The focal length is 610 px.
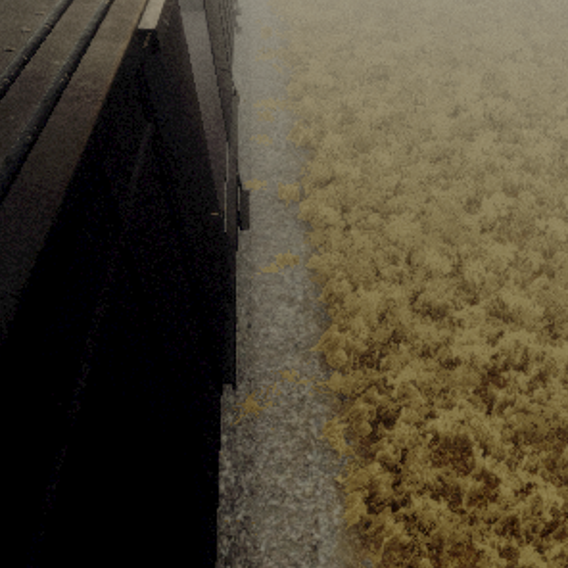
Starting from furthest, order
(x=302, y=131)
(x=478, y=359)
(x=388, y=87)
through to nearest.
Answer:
(x=388, y=87), (x=302, y=131), (x=478, y=359)

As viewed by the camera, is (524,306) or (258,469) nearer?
(258,469)

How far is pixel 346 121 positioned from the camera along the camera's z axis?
14.7 meters

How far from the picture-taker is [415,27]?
1956 centimetres

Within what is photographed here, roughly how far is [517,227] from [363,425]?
5.57 metres

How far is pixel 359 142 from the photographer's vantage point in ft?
45.1

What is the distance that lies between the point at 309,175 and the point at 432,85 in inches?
230

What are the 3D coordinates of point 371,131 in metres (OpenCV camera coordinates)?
(2.02, -3.39, 13.54)

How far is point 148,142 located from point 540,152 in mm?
10490

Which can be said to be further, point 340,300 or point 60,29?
point 340,300

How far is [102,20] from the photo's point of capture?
4220 mm

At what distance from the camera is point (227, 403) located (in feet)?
26.0

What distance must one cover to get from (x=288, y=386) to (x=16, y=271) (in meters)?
6.22

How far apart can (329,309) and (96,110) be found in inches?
260

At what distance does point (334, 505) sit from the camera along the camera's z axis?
6.83m

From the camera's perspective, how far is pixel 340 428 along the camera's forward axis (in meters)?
7.44

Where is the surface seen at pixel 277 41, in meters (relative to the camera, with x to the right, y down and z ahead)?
(-0.07, -7.31, 18.74)

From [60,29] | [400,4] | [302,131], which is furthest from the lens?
[400,4]

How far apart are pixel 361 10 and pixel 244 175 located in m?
11.8

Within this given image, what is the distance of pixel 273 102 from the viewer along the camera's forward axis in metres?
15.0

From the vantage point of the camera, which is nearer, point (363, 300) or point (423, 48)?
point (363, 300)

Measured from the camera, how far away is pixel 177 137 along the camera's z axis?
545cm

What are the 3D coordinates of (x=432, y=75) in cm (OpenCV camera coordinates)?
(411, -565, 1628)
